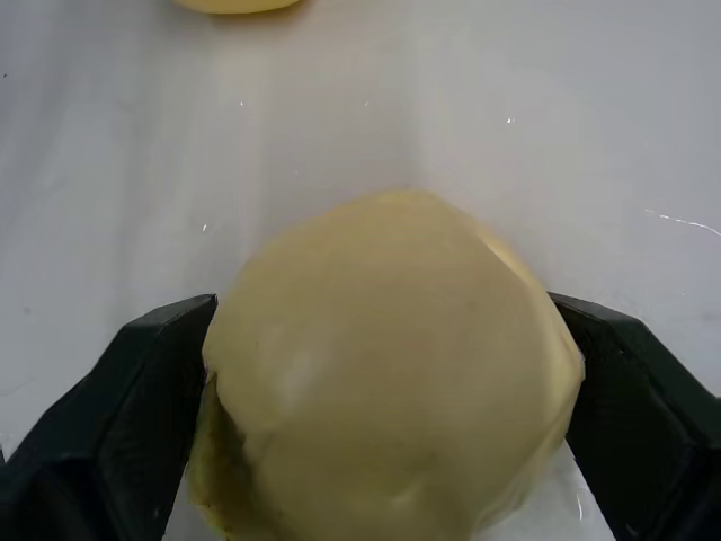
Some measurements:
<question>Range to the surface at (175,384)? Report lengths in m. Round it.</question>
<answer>0.07 metres.</answer>
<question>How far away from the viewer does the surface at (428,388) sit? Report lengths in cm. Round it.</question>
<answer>I'd estimate 6 centimetres.</answer>
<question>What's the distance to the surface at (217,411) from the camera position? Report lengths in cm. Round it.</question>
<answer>Looks like 7 centimetres.</answer>
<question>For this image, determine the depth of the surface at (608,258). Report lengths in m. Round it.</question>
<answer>About 0.11 metres from the camera.</answer>
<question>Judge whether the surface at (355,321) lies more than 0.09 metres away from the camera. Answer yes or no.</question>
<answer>no</answer>
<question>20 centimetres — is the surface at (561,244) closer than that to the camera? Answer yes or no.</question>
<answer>yes</answer>
